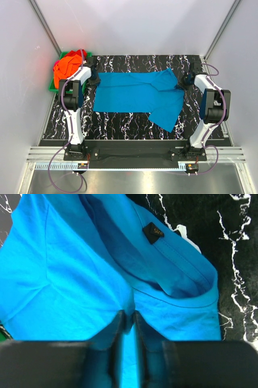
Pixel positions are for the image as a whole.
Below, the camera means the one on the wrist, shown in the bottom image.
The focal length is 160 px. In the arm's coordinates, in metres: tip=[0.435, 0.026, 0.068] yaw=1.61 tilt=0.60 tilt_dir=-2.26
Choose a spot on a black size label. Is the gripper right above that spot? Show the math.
Black size label: pixel (153, 232)
Spot straight below the gripper: (128, 313)
Gap right in the image ≈ 0.006 m
Gap up in the image ≈ 0.068 m
Image right, in the arm's axes = (cos(yaw), sin(yaw)) = (cos(1.61), sin(1.61)) = (-0.039, 0.999)
Image up, in the arm's axes = (-sin(yaw), cos(yaw)) = (-0.999, -0.039)
Move = gap right · image right + gap up · image up = 0.006 · (-0.039, 0.999) + 0.068 · (-0.999, -0.039) = (-0.068, 0.003) m
Goal = tip + move = (0.435, 0.026) + (-0.068, 0.003) = (0.367, 0.029) m
Distance to move = √((-0.068)² + 0.003²) = 0.068 m
Lined up (within 0.02 m)? 0.068 ≥ 0.02, so no
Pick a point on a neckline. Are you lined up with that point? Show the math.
Neckline: pixel (177, 303)
Spot straight below the gripper: (128, 313)
Gap right in the image ≈ 0.036 m
Gap up in the image ≈ -0.006 m (as if seen from straight overhead; perspective puts the point's pixel above the landing spot)
Image right, in the arm's axes = (cos(yaw), sin(yaw)) = (cos(1.61), sin(1.61)) = (-0.039, 0.999)
Image up, in the arm's axes = (-sin(yaw), cos(yaw)) = (-0.999, -0.039)
Move = gap right · image right + gap up · image up = 0.036 · (-0.039, 0.999) + (-0.006) · (-0.999, -0.039) = (0.005, 0.036) m
Goal = tip + move = (0.435, 0.026) + (0.005, 0.036) = (0.440, 0.062) m
Distance to move = √(0.005² + 0.036²) = 0.036 m
Lined up (within 0.02 m)? 0.036 ≥ 0.02, so no
